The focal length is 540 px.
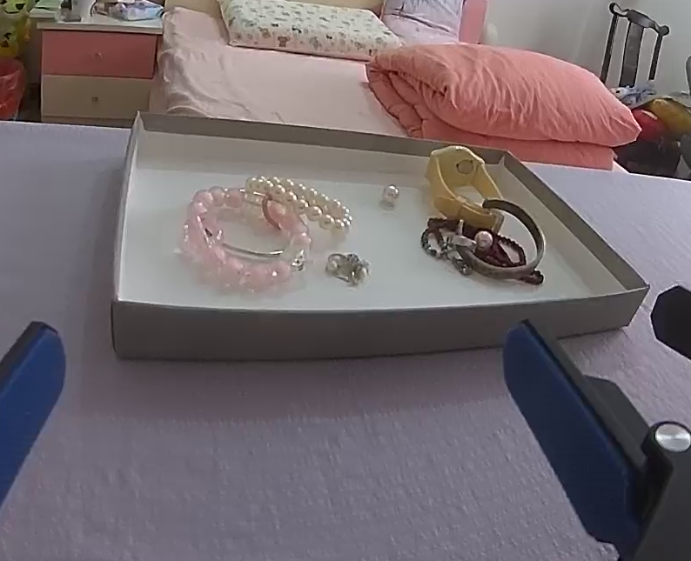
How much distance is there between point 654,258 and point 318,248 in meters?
0.324

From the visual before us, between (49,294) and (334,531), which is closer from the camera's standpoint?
(334,531)

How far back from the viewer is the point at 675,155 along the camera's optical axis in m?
2.076

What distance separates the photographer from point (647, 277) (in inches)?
16.10

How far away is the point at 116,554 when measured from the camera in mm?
156

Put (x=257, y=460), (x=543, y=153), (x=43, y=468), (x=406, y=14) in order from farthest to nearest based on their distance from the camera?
1. (x=406, y=14)
2. (x=543, y=153)
3. (x=257, y=460)
4. (x=43, y=468)

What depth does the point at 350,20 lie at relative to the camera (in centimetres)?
188.2

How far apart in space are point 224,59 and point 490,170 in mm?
1290

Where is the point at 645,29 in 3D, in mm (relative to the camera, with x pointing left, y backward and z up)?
(-1599, -2226, 1194)

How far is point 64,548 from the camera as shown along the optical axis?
0.495 ft

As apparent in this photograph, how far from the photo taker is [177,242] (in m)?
0.300

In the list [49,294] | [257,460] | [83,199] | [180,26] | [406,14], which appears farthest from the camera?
[406,14]

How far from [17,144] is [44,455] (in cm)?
26.5

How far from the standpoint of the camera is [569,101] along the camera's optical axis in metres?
1.288

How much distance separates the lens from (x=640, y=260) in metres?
0.430

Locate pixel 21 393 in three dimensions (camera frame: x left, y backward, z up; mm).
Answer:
(58, -84, -23)

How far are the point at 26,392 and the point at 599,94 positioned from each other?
1574mm

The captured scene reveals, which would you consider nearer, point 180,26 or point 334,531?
point 334,531

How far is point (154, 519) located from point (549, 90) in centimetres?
138.5

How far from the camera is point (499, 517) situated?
0.681ft

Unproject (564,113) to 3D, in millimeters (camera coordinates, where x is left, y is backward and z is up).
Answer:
(-587, -1278, 413)

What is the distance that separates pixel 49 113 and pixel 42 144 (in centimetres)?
165.9

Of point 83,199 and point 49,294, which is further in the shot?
point 83,199
